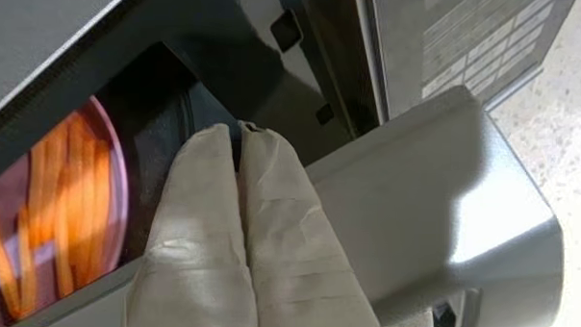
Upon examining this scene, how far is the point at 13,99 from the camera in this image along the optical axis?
5.10 inches

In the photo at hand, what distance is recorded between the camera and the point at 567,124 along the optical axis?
401 mm

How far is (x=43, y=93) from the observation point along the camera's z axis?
0.444ft

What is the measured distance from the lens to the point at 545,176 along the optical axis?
0.396 meters

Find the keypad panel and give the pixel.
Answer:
[480, 17]

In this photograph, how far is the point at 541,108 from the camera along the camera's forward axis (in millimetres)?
405

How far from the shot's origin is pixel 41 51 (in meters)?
0.128
